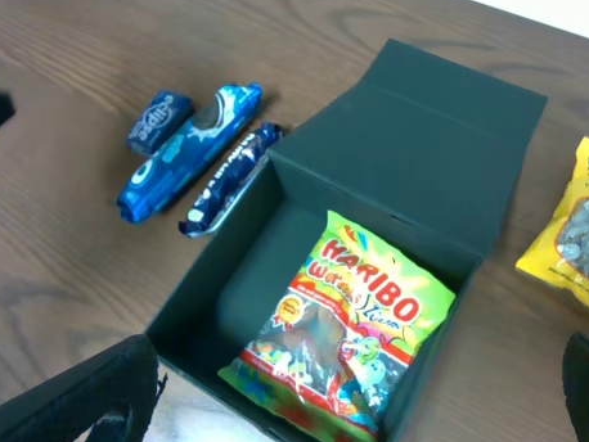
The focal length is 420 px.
To slide the lid horizontally in the image until it touches the blue packet at (201, 139), which way does the lid move, left or right? -> left
If this picture were rotated 180 degrees, would the blue packet at (201, 139) end up to the left or right of the lid? -> right
